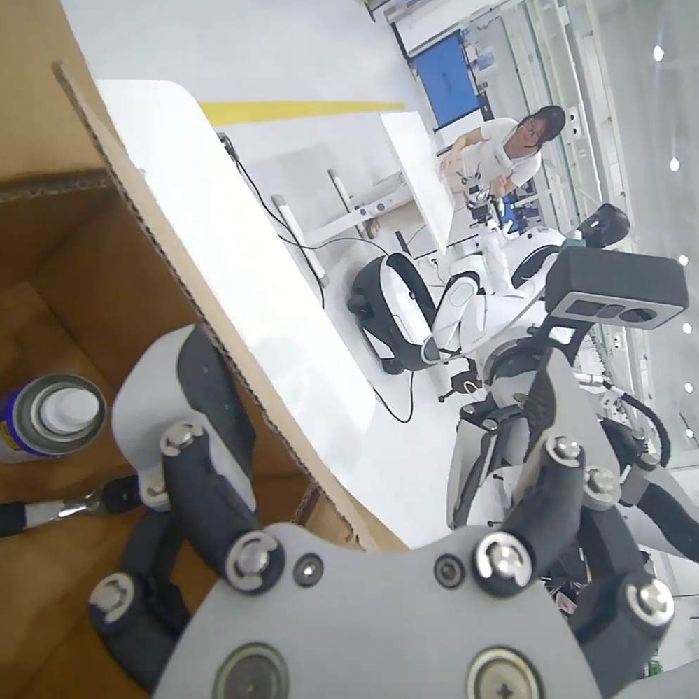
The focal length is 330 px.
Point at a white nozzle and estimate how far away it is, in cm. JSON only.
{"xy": [71, 410], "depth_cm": 15.9}
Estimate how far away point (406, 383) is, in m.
2.350
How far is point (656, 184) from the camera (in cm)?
575.6
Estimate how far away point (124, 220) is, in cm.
18.5
